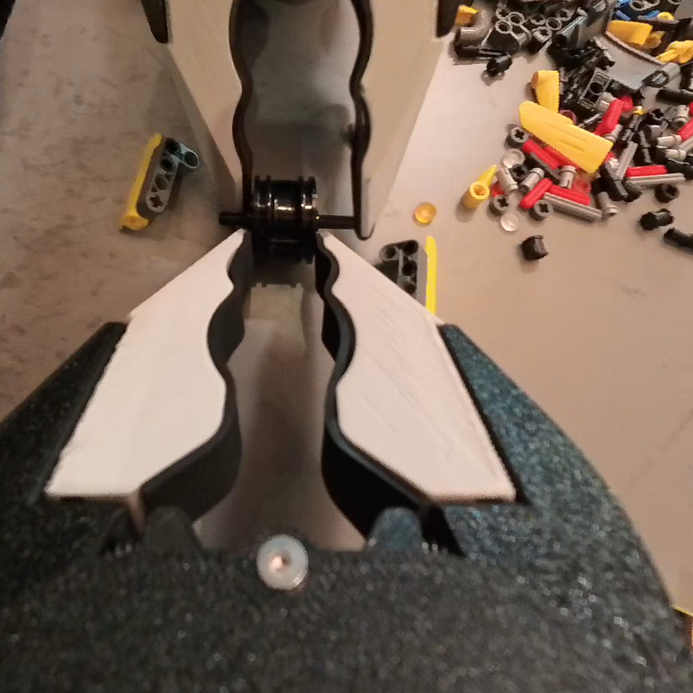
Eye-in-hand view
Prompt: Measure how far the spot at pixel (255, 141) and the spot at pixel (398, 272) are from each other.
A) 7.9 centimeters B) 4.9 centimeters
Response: A) 7.9 centimeters

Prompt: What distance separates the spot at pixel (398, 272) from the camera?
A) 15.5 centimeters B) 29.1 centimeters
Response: A) 15.5 centimeters

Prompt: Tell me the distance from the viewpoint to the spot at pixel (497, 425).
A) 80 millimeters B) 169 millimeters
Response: A) 80 millimeters

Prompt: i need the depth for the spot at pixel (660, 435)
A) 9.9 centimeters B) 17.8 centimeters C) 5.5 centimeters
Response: B) 17.8 centimeters

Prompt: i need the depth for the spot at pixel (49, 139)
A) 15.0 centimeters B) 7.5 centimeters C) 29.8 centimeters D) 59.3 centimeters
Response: A) 15.0 centimeters

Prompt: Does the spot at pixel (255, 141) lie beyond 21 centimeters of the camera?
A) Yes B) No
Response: B) No

